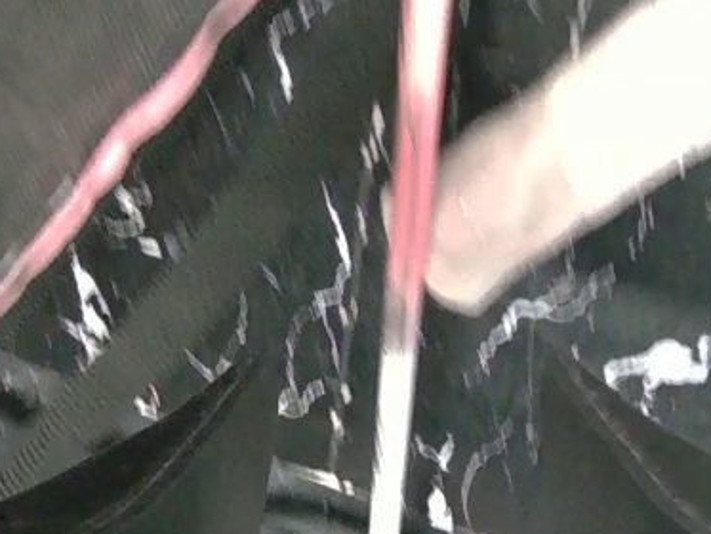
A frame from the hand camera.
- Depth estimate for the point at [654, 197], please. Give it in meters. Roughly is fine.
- Approximately 0.16 m
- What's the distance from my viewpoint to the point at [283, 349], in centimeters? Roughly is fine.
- Approximately 22 cm
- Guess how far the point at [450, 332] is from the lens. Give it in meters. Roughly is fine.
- Approximately 0.20 m
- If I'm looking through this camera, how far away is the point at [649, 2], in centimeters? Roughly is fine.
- Approximately 13 cm
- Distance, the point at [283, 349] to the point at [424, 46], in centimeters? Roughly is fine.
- Approximately 10 cm
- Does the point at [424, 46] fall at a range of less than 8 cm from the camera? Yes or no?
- No
